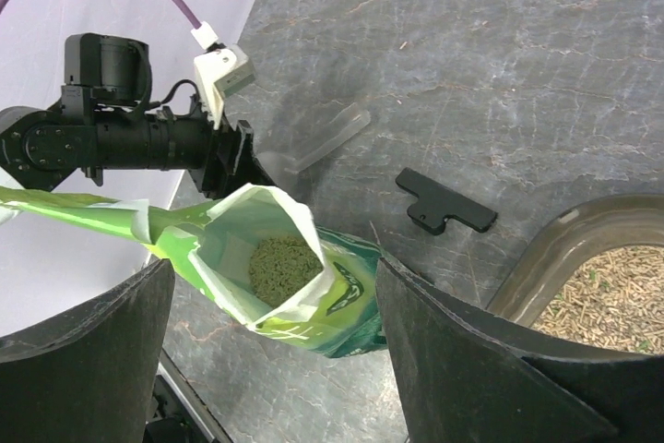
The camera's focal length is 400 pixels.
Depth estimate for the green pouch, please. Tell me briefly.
About 24.1cm.

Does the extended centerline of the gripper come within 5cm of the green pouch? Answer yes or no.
no

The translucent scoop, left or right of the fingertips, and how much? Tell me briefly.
Roughly 1.2cm to the right.

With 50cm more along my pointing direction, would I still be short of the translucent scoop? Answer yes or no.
no

